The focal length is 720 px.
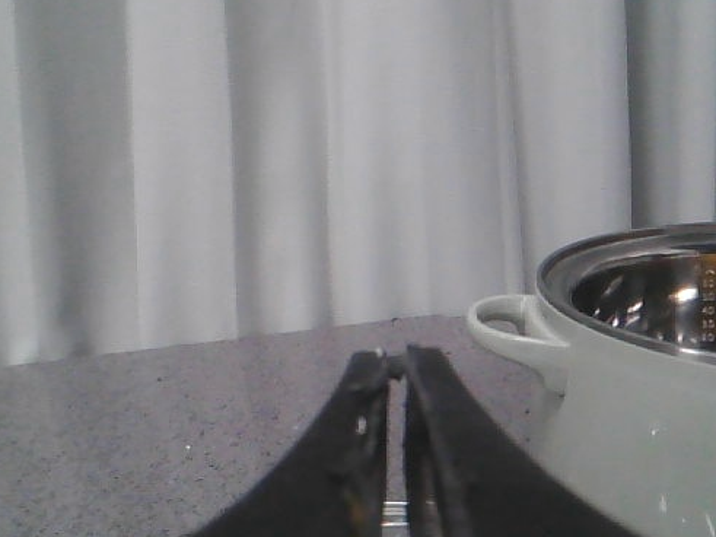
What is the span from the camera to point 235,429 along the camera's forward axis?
1.775ft

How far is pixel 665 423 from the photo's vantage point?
0.913ft

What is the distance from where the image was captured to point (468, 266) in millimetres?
725

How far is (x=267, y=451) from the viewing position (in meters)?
0.506

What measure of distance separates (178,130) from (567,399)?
466 mm

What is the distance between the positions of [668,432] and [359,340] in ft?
1.423

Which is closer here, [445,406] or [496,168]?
[445,406]

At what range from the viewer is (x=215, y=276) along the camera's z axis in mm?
705

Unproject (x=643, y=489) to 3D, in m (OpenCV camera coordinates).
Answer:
(0.115, 0.089, 0.291)

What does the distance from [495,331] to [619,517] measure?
0.092m

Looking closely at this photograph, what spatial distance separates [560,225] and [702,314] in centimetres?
29.1

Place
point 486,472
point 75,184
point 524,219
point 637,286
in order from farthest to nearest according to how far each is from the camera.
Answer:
1. point 524,219
2. point 75,184
3. point 637,286
4. point 486,472

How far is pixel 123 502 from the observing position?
0.460m

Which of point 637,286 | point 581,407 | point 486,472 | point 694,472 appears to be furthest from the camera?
point 637,286

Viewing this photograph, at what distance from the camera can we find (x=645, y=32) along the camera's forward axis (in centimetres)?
71.5

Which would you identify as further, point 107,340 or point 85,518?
point 107,340

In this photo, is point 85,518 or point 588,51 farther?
point 588,51

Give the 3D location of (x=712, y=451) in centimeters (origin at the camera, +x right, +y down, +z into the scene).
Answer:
(13.1, 6.8, 26.7)

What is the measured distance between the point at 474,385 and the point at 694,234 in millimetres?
208

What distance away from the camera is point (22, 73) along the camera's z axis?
0.629 metres

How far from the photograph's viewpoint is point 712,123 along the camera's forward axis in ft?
2.330

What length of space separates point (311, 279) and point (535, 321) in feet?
1.309

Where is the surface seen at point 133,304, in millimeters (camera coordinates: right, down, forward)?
(-217, 34, 713)
